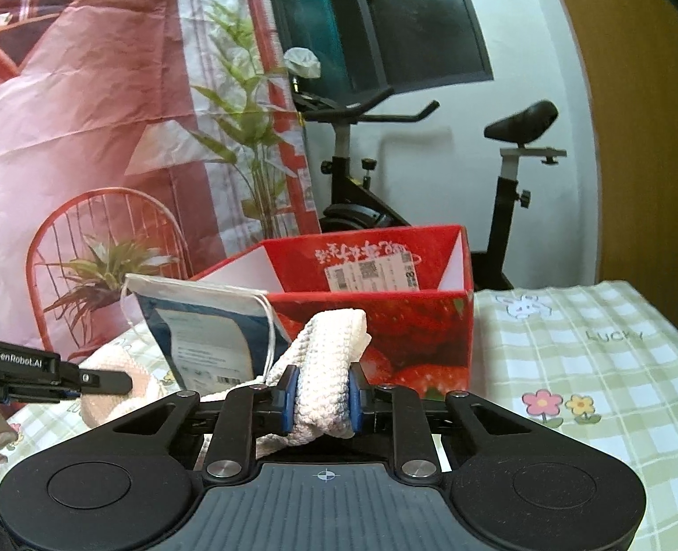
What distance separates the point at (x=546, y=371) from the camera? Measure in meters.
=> 0.30 m
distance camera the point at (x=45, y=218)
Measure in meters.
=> 0.48 m
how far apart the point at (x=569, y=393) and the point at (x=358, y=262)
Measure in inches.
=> 13 in
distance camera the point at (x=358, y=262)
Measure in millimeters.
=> 483 mm
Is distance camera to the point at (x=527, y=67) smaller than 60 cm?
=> no
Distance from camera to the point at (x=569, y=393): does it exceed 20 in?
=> no
